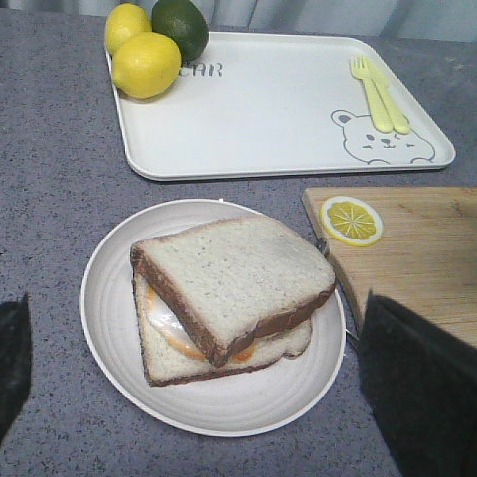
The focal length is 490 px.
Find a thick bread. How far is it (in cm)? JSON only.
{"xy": [239, 280], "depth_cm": 34.9}
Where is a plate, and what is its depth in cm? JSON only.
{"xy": [255, 402], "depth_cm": 33.8}
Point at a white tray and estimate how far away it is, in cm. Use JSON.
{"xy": [266, 104], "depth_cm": 58.1}
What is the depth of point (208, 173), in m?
0.474
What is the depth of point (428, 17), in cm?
77.1
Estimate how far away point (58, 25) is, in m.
0.625
